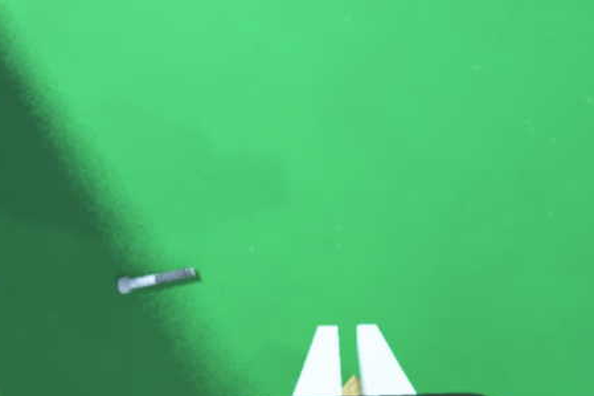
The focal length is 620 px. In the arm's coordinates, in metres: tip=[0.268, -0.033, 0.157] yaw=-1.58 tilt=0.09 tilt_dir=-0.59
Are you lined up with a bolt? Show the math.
Bolt: at (154, 278)
Where the gripper would land: (330, 260)
Offset right in the image ≈ -0.071 m
Offset up in the image ≈ -0.003 m
Image right, in the arm's axes = (cos(yaw), sin(yaw)) = (cos(-1.58), sin(-1.58)) = (-0.009, -1.000)
Image up, in the arm's axes = (-sin(yaw), cos(yaw)) = (1.000, -0.009)
Move = offset right · image right + offset up · image up = -0.071 · (-0.009, -1.000) + (-0.003) · (1.000, -0.009) = (-0.002, 0.071) m
New position = tip + move = (0.268, -0.033) + (-0.002, 0.071) = (0.266, 0.038) m
Distance to move = √((-0.002)² + 0.071²) = 0.071 m
Lined up (within 0.02 m)? 0.071 ≥ 0.02, so no
